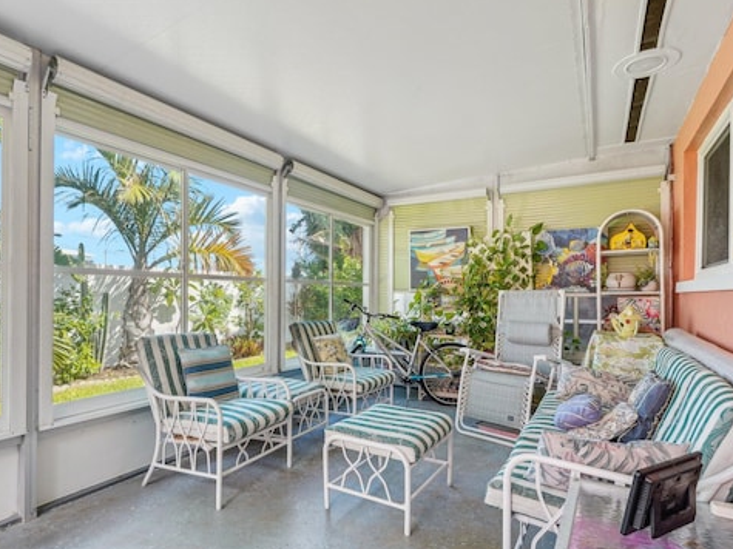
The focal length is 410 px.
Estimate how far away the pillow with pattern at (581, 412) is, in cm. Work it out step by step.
Edges: (553, 422), (600, 403)
Physical size: about 24.8 cm
Size in pixels = sqrt((600 - 553)^2 + (422 - 403)^2) = 51 px
Depth = focal length * physical size / size in pixels = 410 * 24.8 / 51 = 199.4 cm
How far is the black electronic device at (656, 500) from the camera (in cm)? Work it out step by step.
Edges: (661, 462), (661, 536)
Physical size: about 16.8 cm
Size in pixels = 536 - 462 = 74 px
Depth = focal length * physical size / size in pixels = 410 * 16.8 / 74 = 93.1 cm
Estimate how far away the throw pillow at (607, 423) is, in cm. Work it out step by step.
Edges: (577, 438), (633, 407)
Physical size: about 27.7 cm
Size in pixels = sqrt((633 - 577)^2 + (438 - 407)^2) = 64 px
Depth = focal length * physical size / size in pixels = 410 * 27.7 / 64 = 177.5 cm
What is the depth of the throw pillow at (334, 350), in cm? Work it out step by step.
Edges: (312, 338), (350, 361)
Physical size: about 41.4 cm
Size in pixels = sqrt((350 - 312)^2 + (361 - 338)^2) = 44 px
Depth = focal length * physical size / size in pixels = 410 * 41.4 / 44 = 385.8 cm
